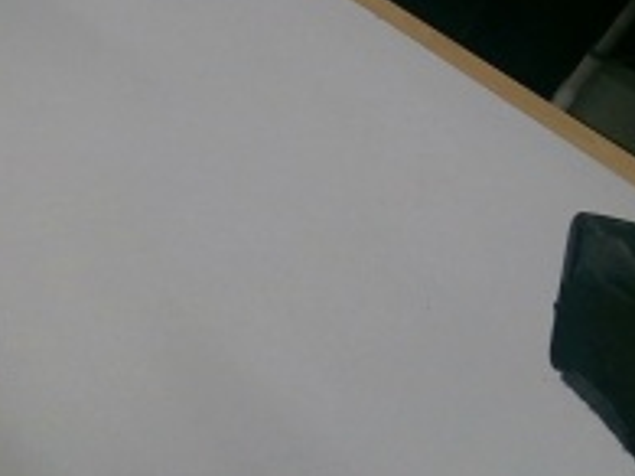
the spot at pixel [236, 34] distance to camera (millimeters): 371
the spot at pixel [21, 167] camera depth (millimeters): 232
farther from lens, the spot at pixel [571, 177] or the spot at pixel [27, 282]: spot at pixel [571, 177]
